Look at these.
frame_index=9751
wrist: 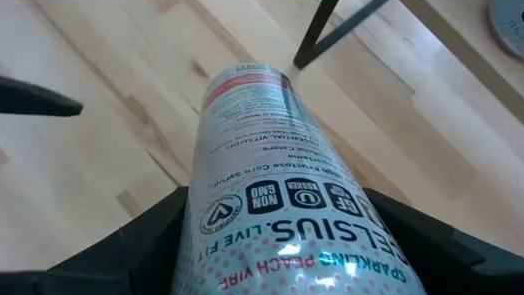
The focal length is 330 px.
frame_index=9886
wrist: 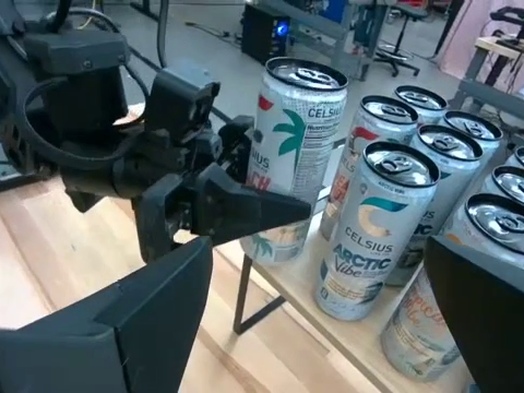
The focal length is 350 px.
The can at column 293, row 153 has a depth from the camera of 0.229 meters.
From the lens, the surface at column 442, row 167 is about 0.256 meters away.
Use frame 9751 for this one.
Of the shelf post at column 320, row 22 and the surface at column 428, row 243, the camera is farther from the shelf post at column 320, row 22.
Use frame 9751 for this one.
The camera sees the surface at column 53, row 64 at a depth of 0.285 meters.
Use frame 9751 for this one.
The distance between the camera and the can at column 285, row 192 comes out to 0.069 meters.
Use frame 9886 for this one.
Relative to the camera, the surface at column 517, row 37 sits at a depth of 2.303 meters.
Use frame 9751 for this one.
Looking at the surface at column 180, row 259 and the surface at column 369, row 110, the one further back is the surface at column 369, row 110.
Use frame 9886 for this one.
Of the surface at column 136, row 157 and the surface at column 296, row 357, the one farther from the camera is the surface at column 296, row 357.
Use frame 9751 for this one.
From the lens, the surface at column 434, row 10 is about 0.171 meters away.
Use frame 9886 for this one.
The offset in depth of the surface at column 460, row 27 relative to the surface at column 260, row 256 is 3.317 meters.
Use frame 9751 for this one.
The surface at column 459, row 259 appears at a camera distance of 0.063 meters.
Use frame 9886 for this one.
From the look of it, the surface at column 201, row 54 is 3.447 meters from the camera.
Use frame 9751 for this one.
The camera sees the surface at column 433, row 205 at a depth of 0.302 meters.
